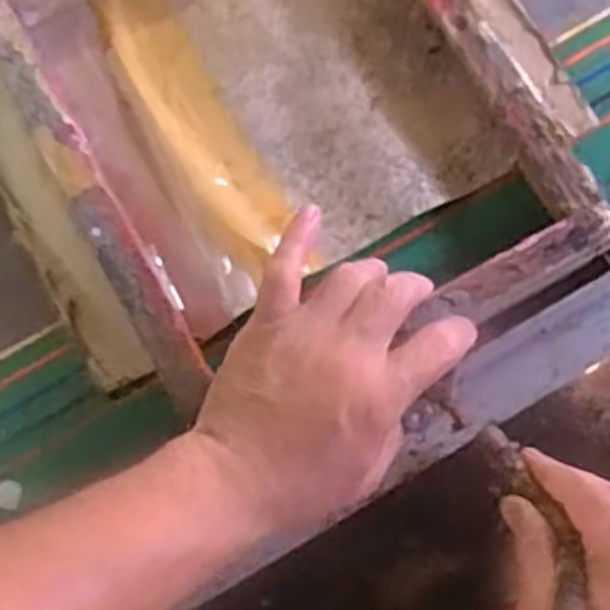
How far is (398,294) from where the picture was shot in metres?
0.468

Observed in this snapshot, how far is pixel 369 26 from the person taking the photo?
1.973 feet

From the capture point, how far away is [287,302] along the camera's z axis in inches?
18.40

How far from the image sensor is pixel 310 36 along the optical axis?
603mm

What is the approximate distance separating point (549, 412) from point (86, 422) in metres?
1.028

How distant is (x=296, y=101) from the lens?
1.933 feet

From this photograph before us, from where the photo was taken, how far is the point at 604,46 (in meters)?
0.589

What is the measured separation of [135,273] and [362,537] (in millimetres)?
955

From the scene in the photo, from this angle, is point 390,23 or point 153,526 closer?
point 153,526

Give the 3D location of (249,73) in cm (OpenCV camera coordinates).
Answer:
(-3.4, -14.6, 60.0)

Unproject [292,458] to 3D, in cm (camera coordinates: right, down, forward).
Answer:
(-0.5, 7.3, 43.4)

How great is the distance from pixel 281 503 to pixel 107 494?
81 millimetres

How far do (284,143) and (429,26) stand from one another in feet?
0.397

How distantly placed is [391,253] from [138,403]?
177 mm

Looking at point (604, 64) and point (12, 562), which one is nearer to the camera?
point (12, 562)

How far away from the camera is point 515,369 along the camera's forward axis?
542 millimetres

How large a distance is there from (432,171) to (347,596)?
973mm

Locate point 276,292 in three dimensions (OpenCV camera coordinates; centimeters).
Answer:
(-1.3, -0.6, 46.7)

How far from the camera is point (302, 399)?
437 mm

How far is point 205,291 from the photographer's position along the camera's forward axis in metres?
0.555
